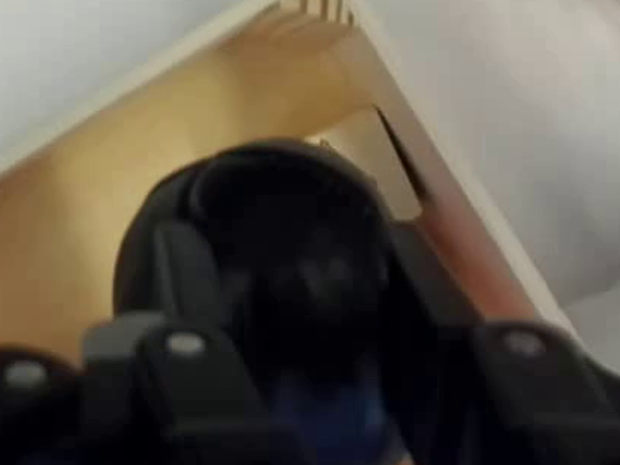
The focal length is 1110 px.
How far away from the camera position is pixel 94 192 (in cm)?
28.3

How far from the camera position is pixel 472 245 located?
285mm

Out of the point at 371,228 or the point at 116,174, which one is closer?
the point at 371,228

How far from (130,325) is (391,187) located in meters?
0.16

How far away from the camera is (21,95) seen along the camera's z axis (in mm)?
290

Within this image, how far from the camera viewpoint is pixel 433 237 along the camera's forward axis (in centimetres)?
30.3

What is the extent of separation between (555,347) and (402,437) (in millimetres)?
38

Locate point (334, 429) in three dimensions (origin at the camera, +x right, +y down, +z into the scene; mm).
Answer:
(3, 28, 166)

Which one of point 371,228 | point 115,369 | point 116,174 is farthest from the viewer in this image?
point 116,174

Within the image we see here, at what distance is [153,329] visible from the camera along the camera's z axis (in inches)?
5.09

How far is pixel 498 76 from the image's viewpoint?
314 mm

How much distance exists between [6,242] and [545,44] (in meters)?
0.15

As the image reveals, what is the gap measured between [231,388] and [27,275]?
173mm

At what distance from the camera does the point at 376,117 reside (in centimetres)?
28.6

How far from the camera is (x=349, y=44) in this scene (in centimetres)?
26.5

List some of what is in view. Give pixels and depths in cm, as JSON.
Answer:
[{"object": "box", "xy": [46, 231], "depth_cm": 27.9}]

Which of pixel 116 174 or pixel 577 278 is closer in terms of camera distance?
pixel 116 174

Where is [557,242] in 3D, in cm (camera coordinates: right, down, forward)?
(6.5, 0.2, 32.0)
